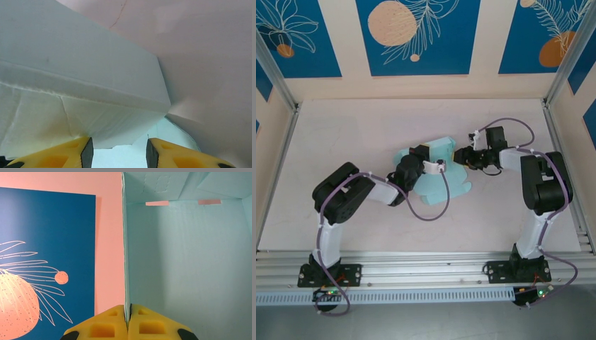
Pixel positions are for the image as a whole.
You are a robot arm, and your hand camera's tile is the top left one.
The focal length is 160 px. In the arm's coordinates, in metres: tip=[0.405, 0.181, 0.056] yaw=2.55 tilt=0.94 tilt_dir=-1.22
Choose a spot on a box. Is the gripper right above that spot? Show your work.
Box: at (68, 70)
Going straight down, the gripper lands at: (160, 133)
Error right in the picture ~ 0.010 m (as if seen from straight overhead; perspective puts the point's pixel left of the landing spot)
Error up in the picture ~ 0.039 m
Picture right, in the arm's axes = (cos(yaw), sin(yaw)) = (cos(2.55), sin(2.55)) = (-0.830, 0.558)
Picture up, in the arm's axes = (-sin(yaw), cos(yaw)) = (-0.558, -0.830)
Move = error right * picture right + error up * picture up = 0.010 * (-0.830, 0.558) + 0.039 * (-0.558, -0.830) = (-0.030, -0.027) m
Target = tip + move = (0.405, 0.181) + (-0.030, -0.027) = (0.375, 0.154) m
Length of the move = sqrt((-0.030)**2 + (-0.027)**2) = 0.040 m
Lined up (within 0.02 m)? 0.040 >= 0.02, so no
